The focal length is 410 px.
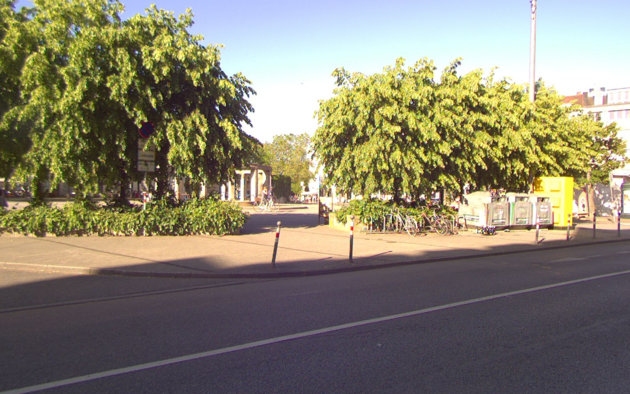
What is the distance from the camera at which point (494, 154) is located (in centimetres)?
1875

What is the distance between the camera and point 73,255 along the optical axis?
8.87 metres

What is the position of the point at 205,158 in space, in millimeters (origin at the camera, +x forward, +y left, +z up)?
(14057, 3852, 1308)

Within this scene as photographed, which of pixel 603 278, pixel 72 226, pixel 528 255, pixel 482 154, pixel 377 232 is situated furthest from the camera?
pixel 482 154

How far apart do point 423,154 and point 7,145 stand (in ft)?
46.6

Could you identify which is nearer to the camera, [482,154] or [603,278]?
[603,278]

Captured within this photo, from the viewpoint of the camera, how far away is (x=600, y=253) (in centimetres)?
1140

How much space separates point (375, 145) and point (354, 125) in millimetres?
1372

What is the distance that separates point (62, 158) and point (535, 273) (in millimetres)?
12653

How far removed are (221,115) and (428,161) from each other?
8.78 meters

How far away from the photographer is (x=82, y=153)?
39.9ft

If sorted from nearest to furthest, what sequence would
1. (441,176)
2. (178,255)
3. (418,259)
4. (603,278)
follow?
(603,278) → (178,255) → (418,259) → (441,176)

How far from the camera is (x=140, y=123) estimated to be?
13.1 m

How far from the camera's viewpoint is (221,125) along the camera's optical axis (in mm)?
13947

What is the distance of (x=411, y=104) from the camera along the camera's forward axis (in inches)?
671

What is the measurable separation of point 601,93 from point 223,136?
81.5 meters

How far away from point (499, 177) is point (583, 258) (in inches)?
396

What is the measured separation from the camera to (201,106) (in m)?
13.6

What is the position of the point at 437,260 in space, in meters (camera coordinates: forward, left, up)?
(10.17, -2.98, -1.48)

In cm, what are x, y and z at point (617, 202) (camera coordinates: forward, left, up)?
(3304, -2363, -36)

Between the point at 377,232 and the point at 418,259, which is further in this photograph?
the point at 377,232

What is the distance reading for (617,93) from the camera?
230ft

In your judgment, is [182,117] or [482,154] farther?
[482,154]
